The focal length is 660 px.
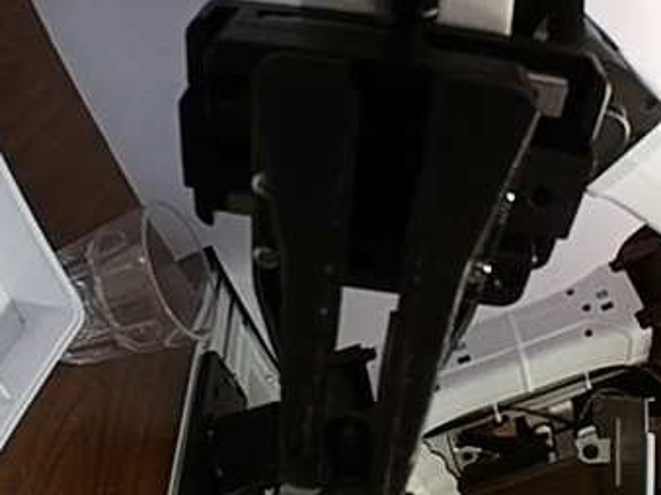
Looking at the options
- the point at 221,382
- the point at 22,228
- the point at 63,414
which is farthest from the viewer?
the point at 221,382

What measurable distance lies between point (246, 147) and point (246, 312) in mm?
561

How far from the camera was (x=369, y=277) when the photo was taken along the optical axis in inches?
6.62

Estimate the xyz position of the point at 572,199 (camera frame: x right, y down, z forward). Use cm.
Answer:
(6.3, -1.2, 16.4)

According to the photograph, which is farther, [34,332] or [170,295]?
[170,295]

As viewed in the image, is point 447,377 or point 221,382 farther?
point 221,382

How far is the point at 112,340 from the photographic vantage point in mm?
350

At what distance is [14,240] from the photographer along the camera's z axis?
1.035 ft

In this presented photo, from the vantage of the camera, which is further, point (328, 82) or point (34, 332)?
point (34, 332)

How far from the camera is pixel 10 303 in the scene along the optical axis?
0.33 metres

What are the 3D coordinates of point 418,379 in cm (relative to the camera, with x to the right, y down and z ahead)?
(1.3, 2.0, 10.0)

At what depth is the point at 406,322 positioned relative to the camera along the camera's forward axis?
104 millimetres

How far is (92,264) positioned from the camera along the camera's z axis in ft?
1.12

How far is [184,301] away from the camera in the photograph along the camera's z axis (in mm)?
398

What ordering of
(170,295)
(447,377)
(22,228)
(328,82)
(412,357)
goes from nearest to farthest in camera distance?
(412,357) < (328,82) < (22,228) < (170,295) < (447,377)

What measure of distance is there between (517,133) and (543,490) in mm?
3254

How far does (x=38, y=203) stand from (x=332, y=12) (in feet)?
1.02

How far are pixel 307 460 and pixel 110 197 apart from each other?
439 millimetres

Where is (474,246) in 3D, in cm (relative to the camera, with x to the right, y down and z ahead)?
(2.4, 0.0, 10.9)

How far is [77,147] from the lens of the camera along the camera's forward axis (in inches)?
18.46

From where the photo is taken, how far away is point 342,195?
11.2 centimetres

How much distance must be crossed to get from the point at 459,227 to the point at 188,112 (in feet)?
0.25

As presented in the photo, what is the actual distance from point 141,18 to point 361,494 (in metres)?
0.51
